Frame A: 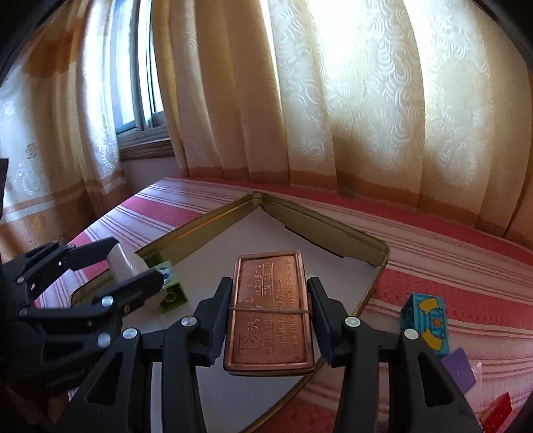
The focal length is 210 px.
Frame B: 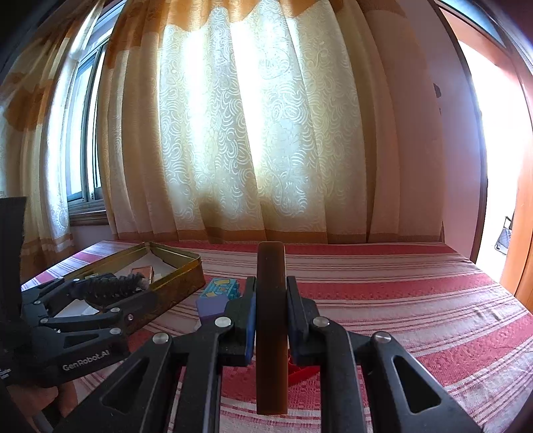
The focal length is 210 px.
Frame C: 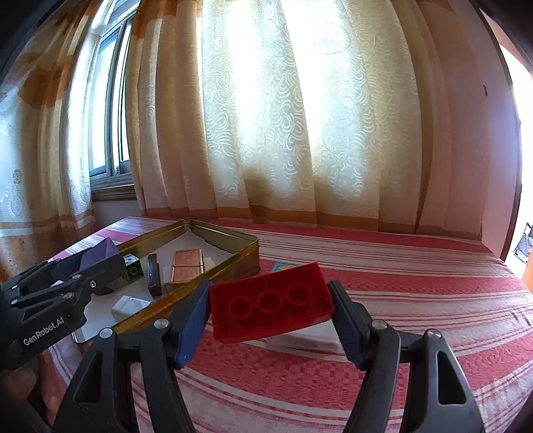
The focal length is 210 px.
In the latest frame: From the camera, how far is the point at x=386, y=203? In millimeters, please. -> 421
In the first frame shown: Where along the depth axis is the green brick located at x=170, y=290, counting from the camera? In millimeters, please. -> 173
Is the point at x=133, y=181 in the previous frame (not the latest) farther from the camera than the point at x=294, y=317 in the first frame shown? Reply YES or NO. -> YES
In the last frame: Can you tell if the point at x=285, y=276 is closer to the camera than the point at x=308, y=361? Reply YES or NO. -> YES
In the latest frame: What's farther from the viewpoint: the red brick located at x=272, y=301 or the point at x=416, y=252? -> point at x=416, y=252
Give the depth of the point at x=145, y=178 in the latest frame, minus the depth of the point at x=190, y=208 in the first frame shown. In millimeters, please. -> 184
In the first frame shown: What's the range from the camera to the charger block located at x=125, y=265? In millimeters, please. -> 117
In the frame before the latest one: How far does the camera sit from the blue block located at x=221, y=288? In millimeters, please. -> 275
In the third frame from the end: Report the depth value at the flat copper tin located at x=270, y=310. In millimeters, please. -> 97
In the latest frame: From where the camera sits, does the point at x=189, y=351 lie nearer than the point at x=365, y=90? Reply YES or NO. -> YES
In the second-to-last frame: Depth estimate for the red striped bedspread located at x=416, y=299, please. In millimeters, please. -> 245
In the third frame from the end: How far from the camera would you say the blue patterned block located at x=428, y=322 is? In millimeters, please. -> 120
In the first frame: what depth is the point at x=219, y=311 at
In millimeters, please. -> 87
